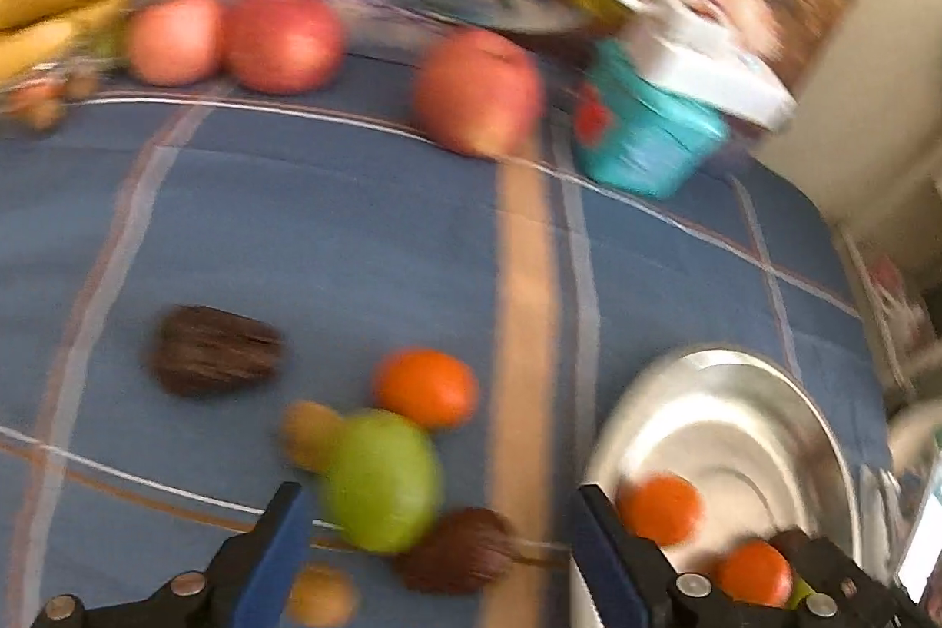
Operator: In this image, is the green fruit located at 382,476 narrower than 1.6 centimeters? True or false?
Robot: false
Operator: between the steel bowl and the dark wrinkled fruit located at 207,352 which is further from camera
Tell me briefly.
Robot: The more distant is the steel bowl.
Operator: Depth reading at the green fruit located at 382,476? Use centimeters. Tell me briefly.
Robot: Depth: 15.1 centimeters.
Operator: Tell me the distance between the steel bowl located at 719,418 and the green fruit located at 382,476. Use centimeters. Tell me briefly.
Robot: Looks like 20.0 centimeters.
